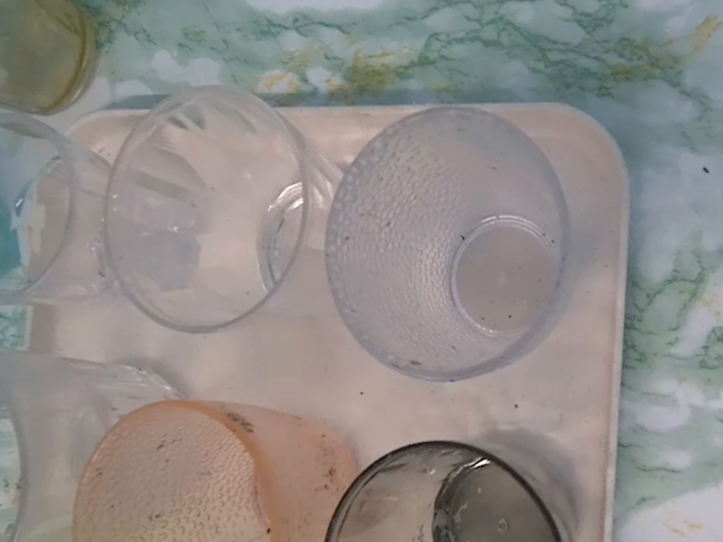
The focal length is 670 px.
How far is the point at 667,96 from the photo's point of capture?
0.804ft

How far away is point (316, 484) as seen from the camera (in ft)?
0.75

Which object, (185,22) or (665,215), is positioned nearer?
(665,215)

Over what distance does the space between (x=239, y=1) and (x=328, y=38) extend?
50mm

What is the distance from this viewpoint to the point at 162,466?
0.26 metres

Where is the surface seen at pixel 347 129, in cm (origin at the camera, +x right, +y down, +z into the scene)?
(-0.2, -5.4, 29.1)

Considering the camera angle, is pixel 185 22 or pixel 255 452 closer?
pixel 255 452

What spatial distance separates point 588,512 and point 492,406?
53 millimetres

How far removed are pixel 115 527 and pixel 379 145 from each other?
0.15 metres

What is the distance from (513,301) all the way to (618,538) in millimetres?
94

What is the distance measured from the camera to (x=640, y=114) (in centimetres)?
24.9

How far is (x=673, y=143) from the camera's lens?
0.792ft

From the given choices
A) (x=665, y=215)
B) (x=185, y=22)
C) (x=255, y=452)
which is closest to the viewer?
(x=255, y=452)

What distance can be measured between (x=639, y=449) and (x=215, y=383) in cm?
18.5

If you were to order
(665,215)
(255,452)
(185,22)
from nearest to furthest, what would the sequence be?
(255,452) → (665,215) → (185,22)

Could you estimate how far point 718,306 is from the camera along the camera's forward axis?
22.6cm

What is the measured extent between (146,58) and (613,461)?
0.28 meters

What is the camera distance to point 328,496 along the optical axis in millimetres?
235

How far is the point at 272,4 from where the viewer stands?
329 mm

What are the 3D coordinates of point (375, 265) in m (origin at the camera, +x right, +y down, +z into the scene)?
(0.007, -0.001, 0.227)

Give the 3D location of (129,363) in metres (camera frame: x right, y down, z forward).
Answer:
(-0.101, 0.042, 0.334)

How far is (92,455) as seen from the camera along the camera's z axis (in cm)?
23.1
